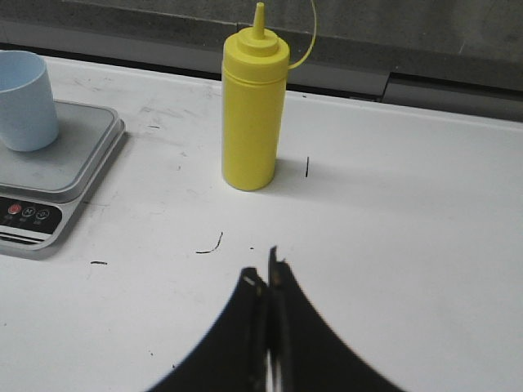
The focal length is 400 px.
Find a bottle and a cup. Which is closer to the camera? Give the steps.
Bottle: at (255, 69), depth ≈ 34.7 cm
Cup: at (28, 110), depth ≈ 39.9 cm
Comparison: 34.7 < 39.9
Closer: bottle
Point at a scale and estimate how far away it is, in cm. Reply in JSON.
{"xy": [46, 183], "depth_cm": 40.8}
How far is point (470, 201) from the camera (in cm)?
47.8
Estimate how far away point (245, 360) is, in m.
0.069
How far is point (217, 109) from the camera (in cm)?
56.8
